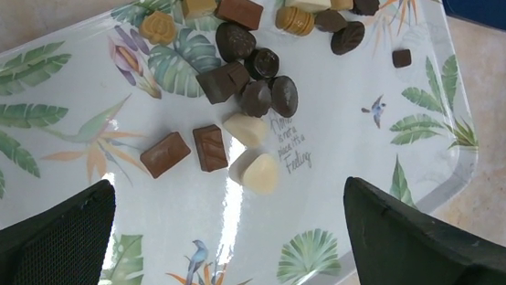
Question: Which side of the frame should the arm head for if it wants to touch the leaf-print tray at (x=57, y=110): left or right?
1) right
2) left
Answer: 2) left

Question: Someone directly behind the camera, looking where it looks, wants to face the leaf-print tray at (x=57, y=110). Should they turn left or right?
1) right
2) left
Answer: 2) left

